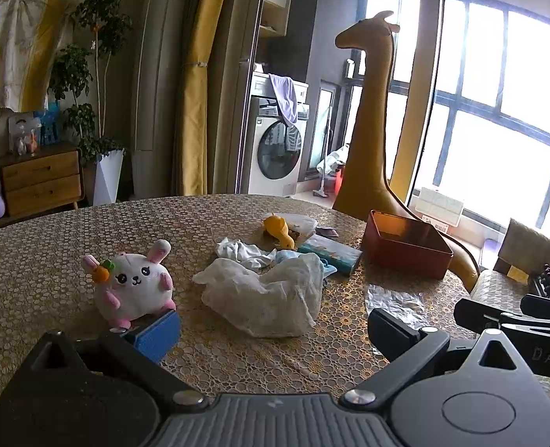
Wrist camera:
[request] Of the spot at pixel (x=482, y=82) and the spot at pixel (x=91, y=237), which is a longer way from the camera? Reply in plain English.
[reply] The spot at pixel (x=482, y=82) is more distant.
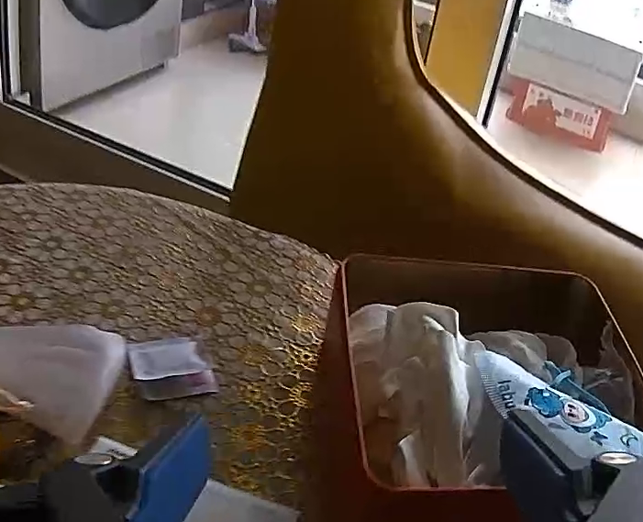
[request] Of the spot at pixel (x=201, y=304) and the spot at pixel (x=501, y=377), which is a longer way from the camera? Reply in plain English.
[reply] The spot at pixel (x=201, y=304) is more distant.
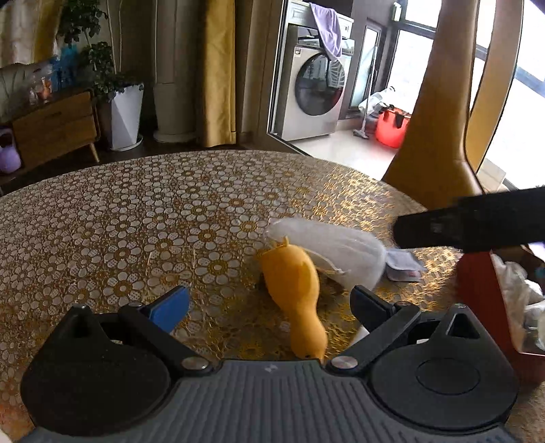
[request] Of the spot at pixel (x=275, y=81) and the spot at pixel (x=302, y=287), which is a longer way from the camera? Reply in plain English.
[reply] The spot at pixel (x=275, y=81) is more distant.
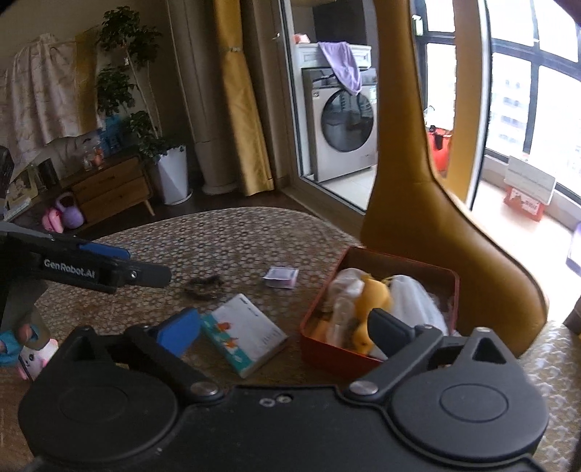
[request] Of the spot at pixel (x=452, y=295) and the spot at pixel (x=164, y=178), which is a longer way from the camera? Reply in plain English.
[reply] The spot at pixel (x=164, y=178) is more distant.
